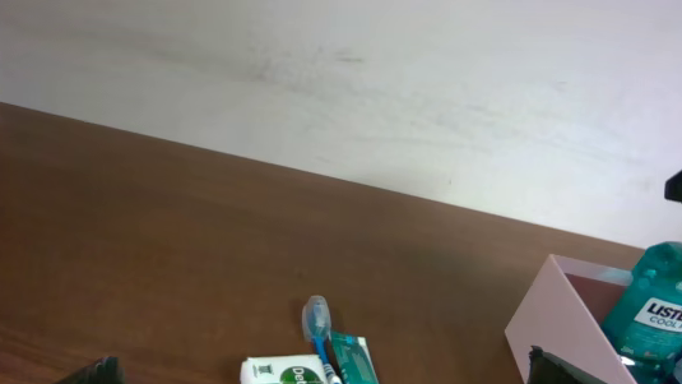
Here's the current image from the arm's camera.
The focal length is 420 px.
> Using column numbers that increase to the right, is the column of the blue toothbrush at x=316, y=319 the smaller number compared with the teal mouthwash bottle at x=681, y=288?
Yes
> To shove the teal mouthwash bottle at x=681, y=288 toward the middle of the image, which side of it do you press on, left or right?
Right
